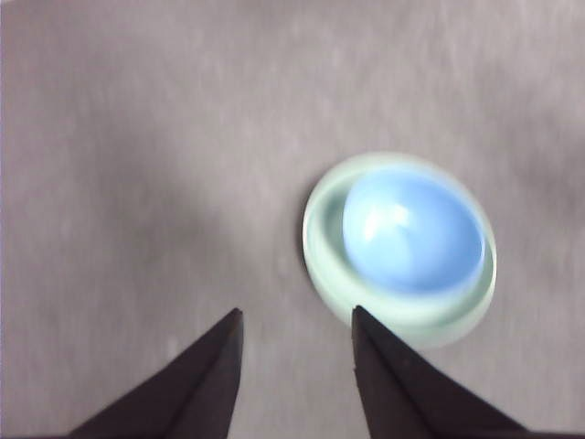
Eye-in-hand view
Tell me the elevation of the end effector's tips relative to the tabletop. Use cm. 27.0 centimeters
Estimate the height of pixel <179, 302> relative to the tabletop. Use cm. 0.0 centimeters
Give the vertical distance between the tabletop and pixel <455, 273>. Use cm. 3.9 centimeters
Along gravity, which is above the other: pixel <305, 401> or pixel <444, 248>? Pixel <444, 248>
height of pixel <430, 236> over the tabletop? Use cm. 1.6 centimeters
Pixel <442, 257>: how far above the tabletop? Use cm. 2.1 centimeters
